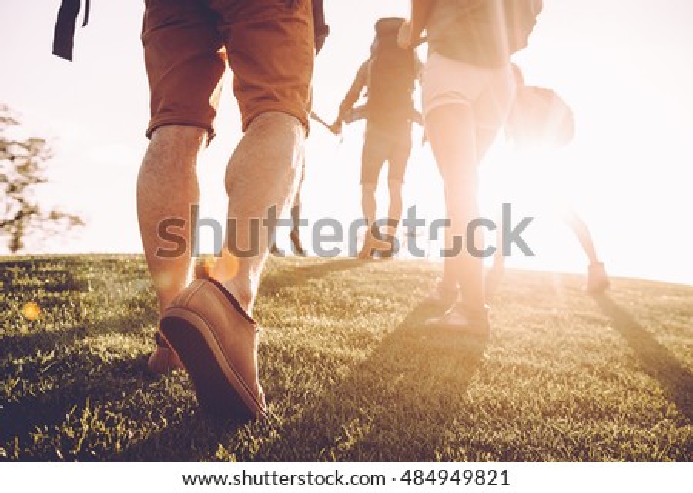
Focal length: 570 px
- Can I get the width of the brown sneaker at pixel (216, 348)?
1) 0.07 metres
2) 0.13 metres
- 2
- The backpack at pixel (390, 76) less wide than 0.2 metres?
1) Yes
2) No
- 2
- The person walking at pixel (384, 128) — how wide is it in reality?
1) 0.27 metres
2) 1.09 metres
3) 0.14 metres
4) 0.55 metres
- 4
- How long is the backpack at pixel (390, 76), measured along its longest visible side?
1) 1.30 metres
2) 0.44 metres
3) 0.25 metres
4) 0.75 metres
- 4
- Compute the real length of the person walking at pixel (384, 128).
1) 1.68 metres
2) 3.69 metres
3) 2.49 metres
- 1
